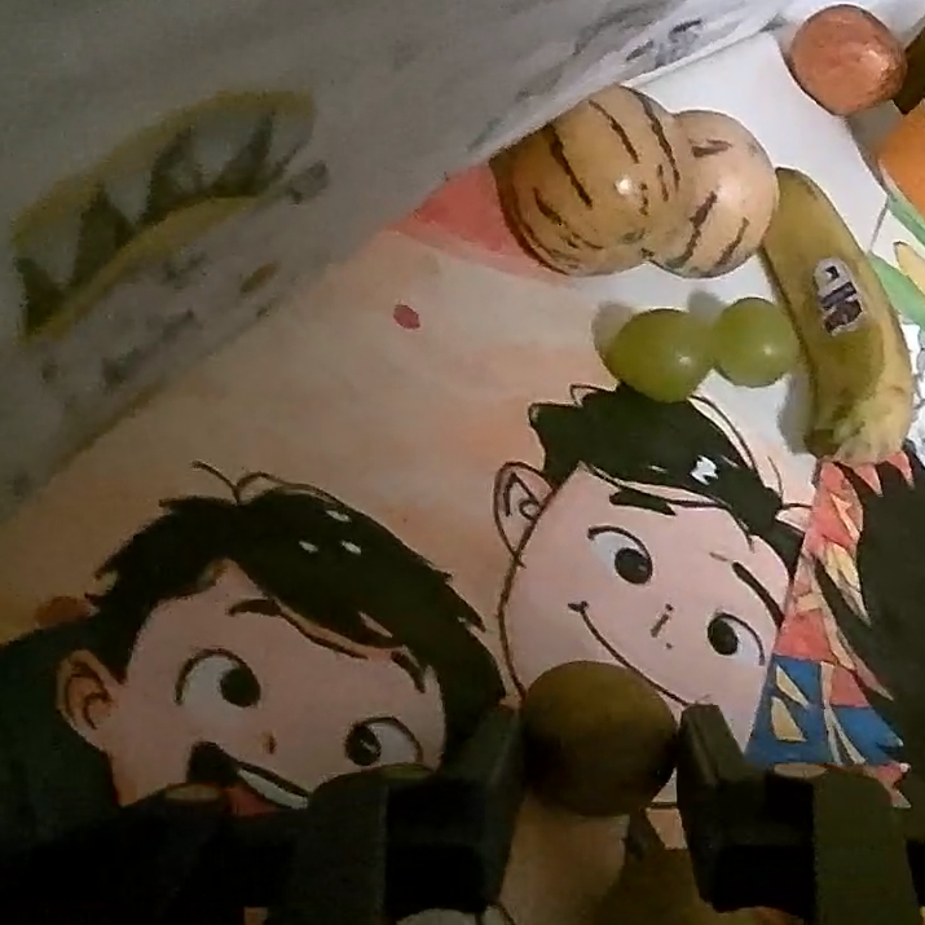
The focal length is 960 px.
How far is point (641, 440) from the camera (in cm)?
23.7
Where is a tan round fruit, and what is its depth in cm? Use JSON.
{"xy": [585, 189], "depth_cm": 22.4}
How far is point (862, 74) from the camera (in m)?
0.454
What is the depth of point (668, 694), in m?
0.197
